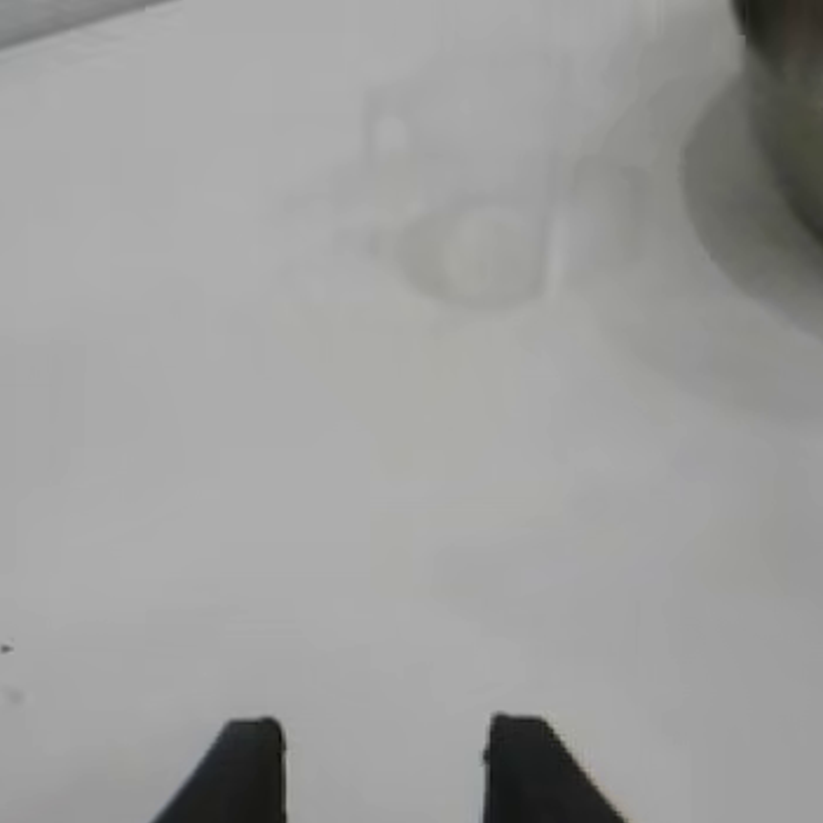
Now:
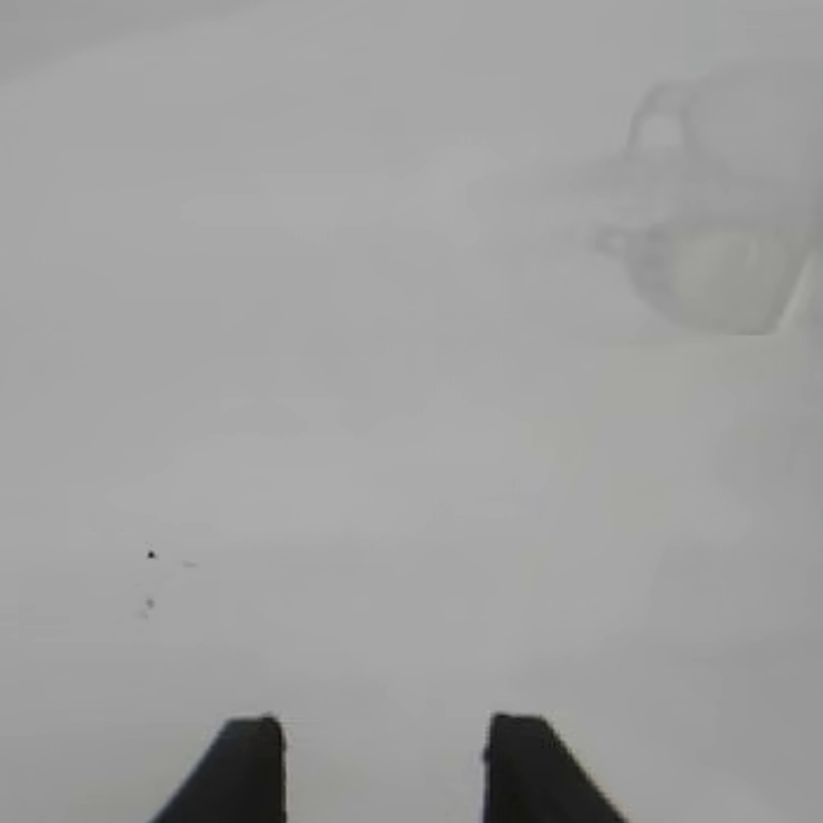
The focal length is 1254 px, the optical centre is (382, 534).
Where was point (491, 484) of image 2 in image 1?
[317, 497]
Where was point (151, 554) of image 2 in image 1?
[5, 648]
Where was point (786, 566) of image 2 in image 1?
[604, 508]
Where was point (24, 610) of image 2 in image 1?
out of view
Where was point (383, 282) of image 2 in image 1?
[169, 327]
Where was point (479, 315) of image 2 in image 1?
[269, 338]
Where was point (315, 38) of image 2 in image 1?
[44, 103]
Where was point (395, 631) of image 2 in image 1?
[259, 660]
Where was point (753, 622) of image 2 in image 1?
[587, 567]
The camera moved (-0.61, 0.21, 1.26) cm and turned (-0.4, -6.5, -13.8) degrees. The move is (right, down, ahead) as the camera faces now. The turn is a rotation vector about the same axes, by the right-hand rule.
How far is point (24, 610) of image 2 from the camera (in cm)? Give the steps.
In image 1: out of view, so can't triangulate
Depth by eye ≈ 41.9 cm
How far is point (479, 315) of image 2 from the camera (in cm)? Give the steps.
In image 1: (269, 338)
Lens distortion: small
Without the rotation = (269, 338) rotated by (0.4, 6.5, 13.8) degrees = (461, 325)
Disparity in x = 461 − 479 = -18 px
Pixels from centre = 461 − 382 = 79 px
Depth = (focal length × move right − pixels from centre × move ahead) ÷ disparity = (1254 × (-0.61) − 79 × 1.26) ÷ (-18) = (-764.94 − 99.54) ÷ (-18) = -864.48 ÷ (-18) = 48.0 cm
